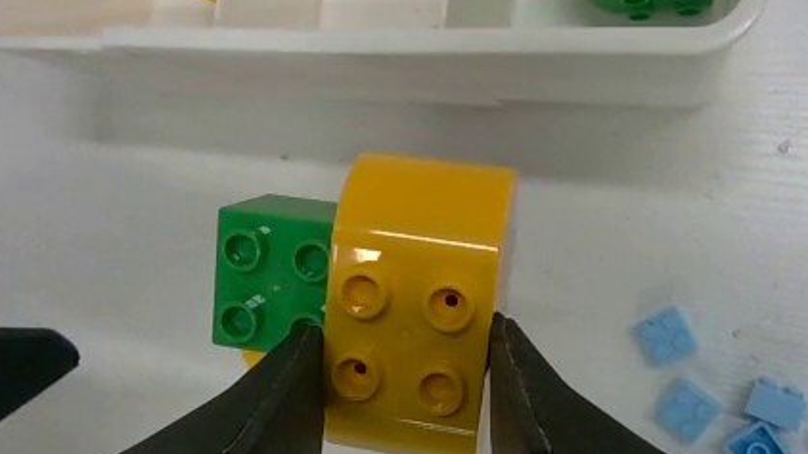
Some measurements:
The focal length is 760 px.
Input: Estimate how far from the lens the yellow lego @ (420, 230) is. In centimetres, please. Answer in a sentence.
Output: The z-distance from the camera to the yellow lego @ (420, 230) is 13.6 centimetres.
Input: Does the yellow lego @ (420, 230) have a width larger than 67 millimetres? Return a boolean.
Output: False
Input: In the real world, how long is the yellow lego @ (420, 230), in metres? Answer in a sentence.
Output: The estimate for the length of the yellow lego @ (420, 230) is 0.055 metres.
